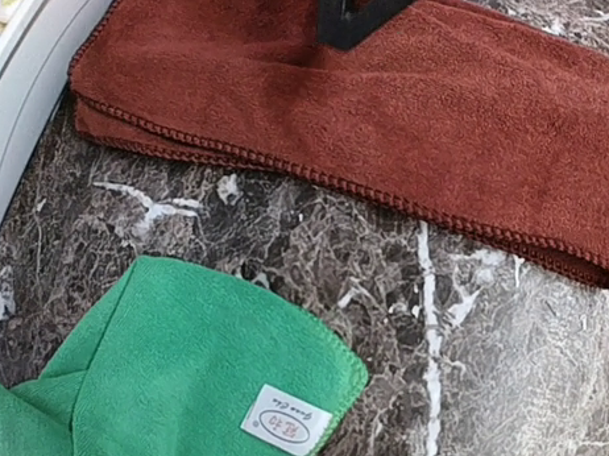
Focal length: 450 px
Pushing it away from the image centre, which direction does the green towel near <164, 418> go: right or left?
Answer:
Left.
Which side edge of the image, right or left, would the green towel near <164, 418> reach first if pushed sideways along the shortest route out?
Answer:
Left.
